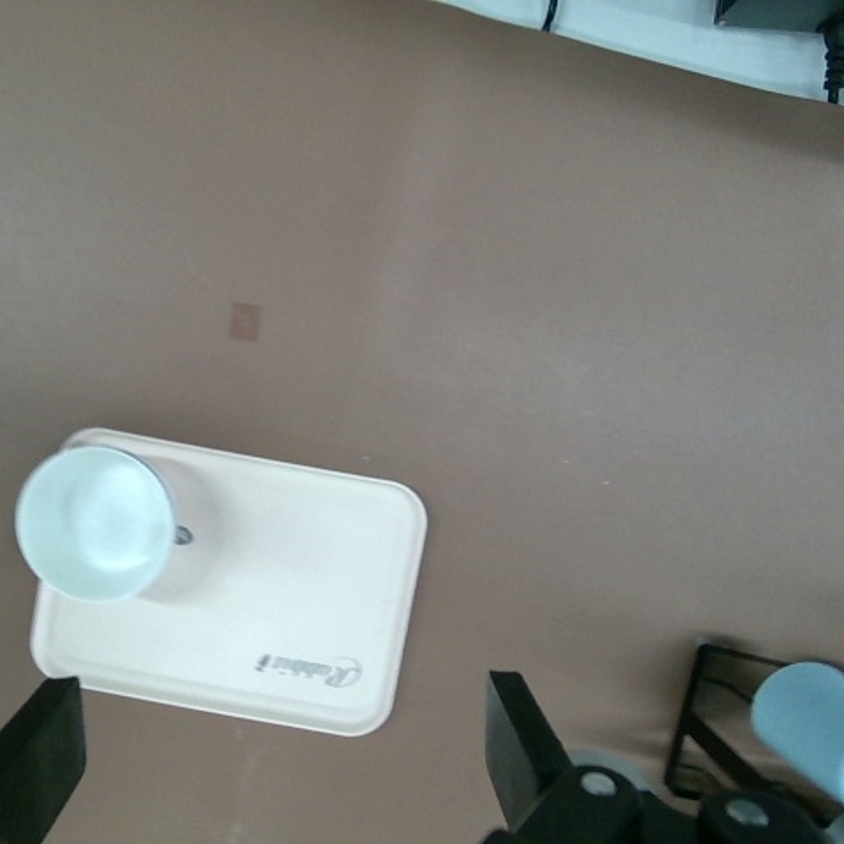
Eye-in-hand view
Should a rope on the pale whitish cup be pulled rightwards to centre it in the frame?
yes
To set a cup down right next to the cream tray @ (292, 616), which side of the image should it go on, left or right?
left
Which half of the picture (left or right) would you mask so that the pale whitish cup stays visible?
right
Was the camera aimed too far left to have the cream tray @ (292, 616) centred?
no
